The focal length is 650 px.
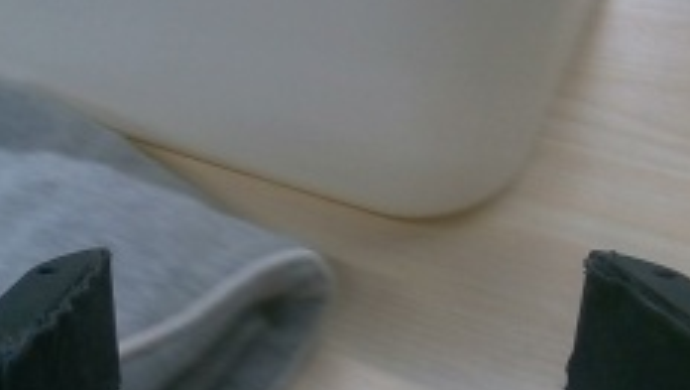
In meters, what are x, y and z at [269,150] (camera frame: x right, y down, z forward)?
(-0.021, -0.012, 0.175)

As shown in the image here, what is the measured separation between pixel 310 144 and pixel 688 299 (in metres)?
0.10

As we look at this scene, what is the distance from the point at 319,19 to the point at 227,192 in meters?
0.08

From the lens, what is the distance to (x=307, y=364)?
0.15m

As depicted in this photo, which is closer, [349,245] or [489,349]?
[489,349]

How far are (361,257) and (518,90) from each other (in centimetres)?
5.9

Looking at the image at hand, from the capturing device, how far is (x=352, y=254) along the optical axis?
6.88 inches

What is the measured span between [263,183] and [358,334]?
2.32 inches

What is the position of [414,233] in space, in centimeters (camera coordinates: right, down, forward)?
(1.9, 1.1, 17.8)

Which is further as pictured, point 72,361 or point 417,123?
point 417,123

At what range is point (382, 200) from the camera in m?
0.17

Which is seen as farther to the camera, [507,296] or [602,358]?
[507,296]

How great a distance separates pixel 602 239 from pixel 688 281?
8.6 centimetres

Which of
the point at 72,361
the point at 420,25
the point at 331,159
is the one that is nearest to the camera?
the point at 72,361

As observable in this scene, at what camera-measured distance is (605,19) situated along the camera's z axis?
0.23 meters

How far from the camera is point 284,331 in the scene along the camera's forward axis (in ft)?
0.51

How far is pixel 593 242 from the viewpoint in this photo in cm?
17.3

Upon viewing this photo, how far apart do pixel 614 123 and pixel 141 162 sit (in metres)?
0.14

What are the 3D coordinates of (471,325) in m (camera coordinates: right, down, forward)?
(0.030, 0.032, 0.159)

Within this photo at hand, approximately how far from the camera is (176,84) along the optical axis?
0.541 feet

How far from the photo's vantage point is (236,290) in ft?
0.46

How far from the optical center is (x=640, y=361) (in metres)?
0.09

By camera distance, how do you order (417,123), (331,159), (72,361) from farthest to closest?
(331,159)
(417,123)
(72,361)
